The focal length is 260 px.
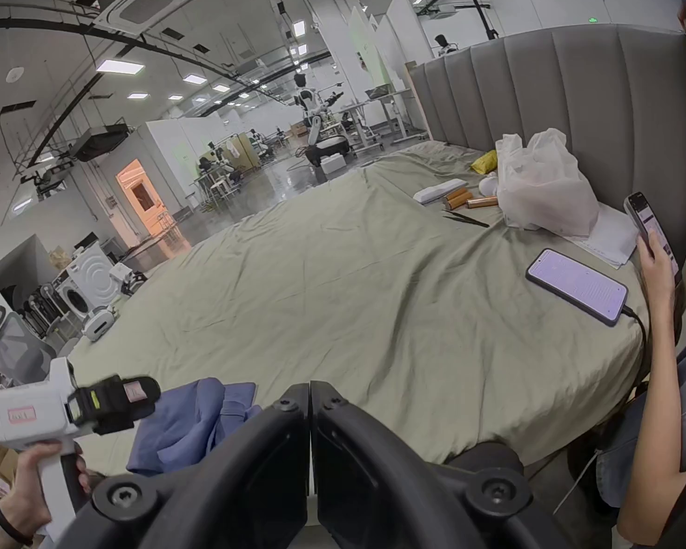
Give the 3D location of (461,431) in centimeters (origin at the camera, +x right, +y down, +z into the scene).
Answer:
(12.8, 16.3, 23.0)

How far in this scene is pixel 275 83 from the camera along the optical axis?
582.1 cm

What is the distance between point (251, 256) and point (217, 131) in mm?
7441

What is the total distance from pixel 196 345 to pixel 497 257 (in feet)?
2.035

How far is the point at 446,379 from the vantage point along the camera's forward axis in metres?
0.285

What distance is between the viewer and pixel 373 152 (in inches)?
141.18

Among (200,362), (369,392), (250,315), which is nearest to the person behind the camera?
(369,392)

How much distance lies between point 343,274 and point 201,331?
35.2cm

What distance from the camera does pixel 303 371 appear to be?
37.1 cm

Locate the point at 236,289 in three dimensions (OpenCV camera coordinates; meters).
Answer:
(-0.275, 0.040, 0.646)

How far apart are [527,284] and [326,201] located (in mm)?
732

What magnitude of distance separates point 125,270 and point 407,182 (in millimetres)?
1395

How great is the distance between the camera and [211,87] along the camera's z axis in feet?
18.480

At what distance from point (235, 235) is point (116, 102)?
7.971 m

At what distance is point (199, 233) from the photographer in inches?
156.98

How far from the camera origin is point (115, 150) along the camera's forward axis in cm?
502.3

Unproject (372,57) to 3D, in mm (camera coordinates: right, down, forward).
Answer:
(537, -3234, 3092)

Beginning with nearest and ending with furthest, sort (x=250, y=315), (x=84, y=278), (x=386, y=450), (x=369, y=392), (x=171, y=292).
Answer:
1. (x=386, y=450)
2. (x=369, y=392)
3. (x=250, y=315)
4. (x=171, y=292)
5. (x=84, y=278)

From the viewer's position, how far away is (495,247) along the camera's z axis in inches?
16.64

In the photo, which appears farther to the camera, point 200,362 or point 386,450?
point 200,362

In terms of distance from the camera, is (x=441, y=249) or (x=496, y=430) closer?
(x=496, y=430)

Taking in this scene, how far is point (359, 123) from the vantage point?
155.29 inches

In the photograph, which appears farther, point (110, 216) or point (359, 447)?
point (110, 216)
